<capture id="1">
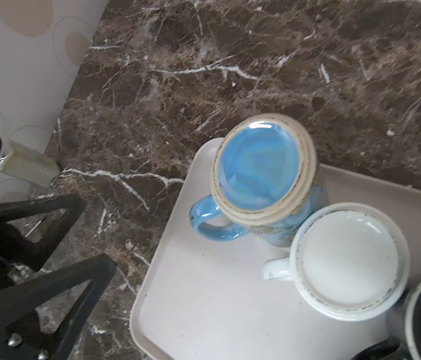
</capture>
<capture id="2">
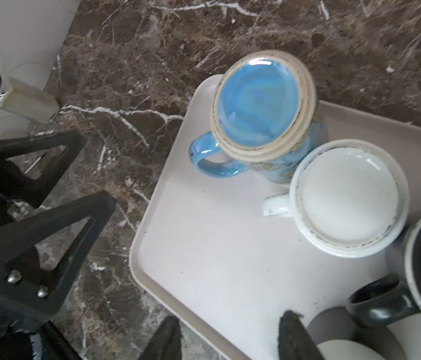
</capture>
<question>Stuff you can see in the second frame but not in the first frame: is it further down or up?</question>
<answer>down</answer>
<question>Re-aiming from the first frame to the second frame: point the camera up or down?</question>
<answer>down</answer>
